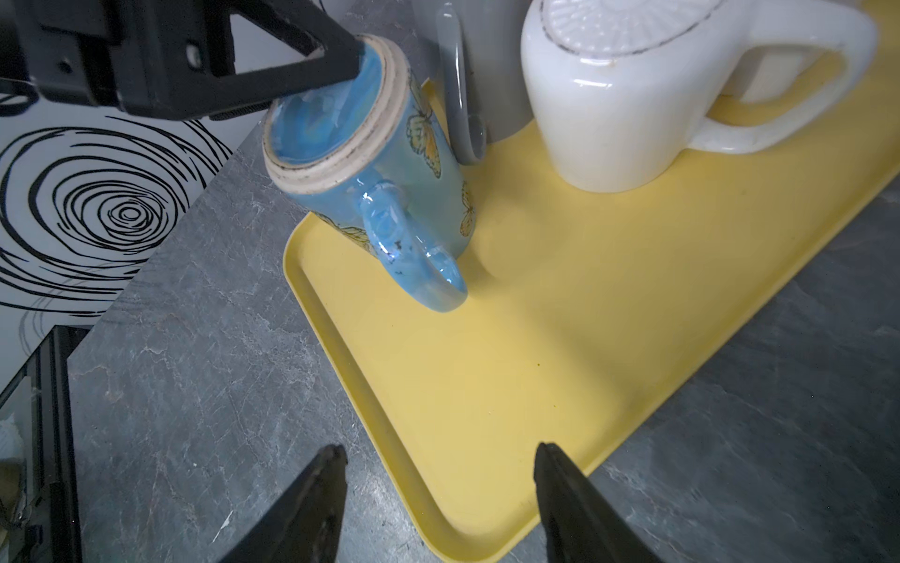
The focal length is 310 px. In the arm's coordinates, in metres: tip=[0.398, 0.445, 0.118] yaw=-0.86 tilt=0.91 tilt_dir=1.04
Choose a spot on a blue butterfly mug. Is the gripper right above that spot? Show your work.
Blue butterfly mug: at (429, 146)
Going straight down, the gripper lands at: (502, 437)
Gap right in the image ≈ -0.010 m
Gap up in the image ≈ 0.129 m
Image right, in the arm's axes = (cos(yaw), sin(yaw)) = (cos(-0.86), sin(-0.86)) = (0.652, -0.758)
Image up, in the arm's axes = (-sin(yaw), cos(yaw)) = (0.758, 0.652)
Move = gap right · image right + gap up · image up = -0.010 · (0.652, -0.758) + 0.129 · (0.758, 0.652) = (0.091, 0.092) m
New position = tip + move = (0.398, 0.445) + (0.091, 0.092) = (0.489, 0.537) m
Distance to move = √(0.091² + 0.092²) = 0.129 m
Lined up (within 0.02 m)? 0.129 ≥ 0.02, so no
